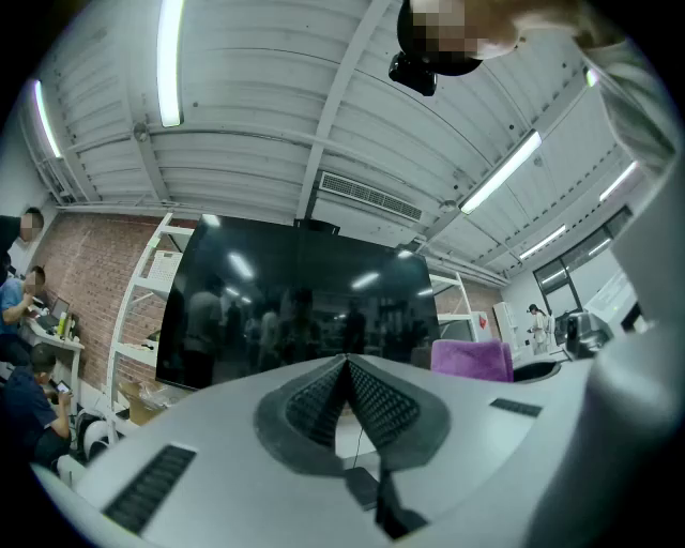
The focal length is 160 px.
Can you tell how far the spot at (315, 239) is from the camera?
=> Around 0.708 meters.
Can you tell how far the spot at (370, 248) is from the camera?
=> Around 0.797 meters.
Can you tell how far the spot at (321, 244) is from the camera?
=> Around 0.710 meters.
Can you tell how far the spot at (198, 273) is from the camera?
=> Around 0.488 meters.
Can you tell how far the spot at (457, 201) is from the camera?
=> Around 1.737 meters.
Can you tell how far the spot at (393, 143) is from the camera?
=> Around 1.227 meters.
